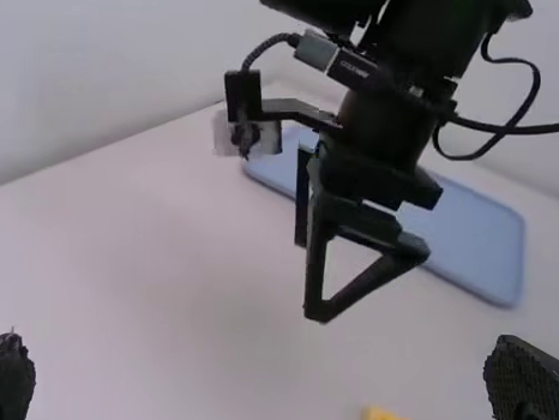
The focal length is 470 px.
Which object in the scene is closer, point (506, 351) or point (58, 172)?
point (506, 351)

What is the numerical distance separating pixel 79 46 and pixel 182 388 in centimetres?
38.0

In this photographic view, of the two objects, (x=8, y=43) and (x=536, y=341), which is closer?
(x=8, y=43)

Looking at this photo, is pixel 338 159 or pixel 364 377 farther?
pixel 364 377

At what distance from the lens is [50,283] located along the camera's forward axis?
379mm

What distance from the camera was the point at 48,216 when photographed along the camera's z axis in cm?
44.5

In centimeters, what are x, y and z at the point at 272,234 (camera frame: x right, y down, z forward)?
(-0.8, 2.7, 53.0)

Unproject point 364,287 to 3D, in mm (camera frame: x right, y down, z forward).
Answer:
(47, 43, 266)

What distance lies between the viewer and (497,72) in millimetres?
808

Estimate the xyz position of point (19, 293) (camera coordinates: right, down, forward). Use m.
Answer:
(-0.207, 0.067, 0.363)

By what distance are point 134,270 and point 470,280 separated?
1.249 ft

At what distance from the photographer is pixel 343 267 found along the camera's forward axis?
519 millimetres

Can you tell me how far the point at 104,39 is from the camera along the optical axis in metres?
0.527

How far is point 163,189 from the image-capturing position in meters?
0.541

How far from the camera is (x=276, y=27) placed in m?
0.893

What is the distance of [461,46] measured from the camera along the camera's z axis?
24.4 cm

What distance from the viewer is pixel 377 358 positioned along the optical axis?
0.422 metres

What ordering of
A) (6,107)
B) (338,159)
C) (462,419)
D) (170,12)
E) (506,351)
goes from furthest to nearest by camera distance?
(170,12)
(6,107)
(462,419)
(338,159)
(506,351)

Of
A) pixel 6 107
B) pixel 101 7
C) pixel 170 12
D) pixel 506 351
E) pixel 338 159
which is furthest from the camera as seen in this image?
pixel 170 12

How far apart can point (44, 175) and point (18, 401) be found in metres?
0.465

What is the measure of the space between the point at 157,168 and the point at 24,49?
0.199 metres

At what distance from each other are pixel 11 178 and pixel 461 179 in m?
0.688

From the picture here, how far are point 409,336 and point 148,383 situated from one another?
250mm
